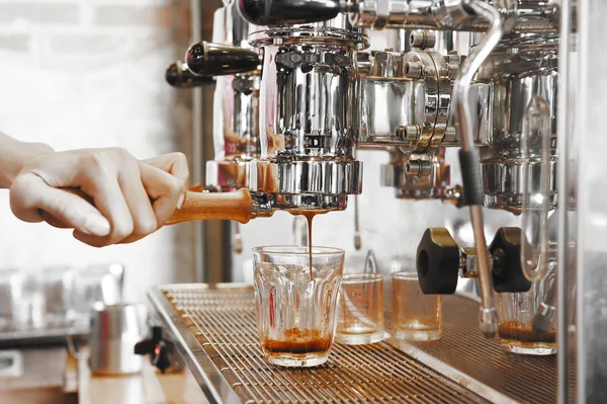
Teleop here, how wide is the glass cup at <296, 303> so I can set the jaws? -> I'd estimate 6.2 cm.
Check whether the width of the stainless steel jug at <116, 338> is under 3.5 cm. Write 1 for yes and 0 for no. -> 0
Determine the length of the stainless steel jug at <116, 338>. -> 8.6 cm or so.
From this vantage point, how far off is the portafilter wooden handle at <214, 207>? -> Approximately 93.8 cm.
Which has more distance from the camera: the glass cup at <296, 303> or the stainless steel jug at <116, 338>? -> The stainless steel jug is more distant.
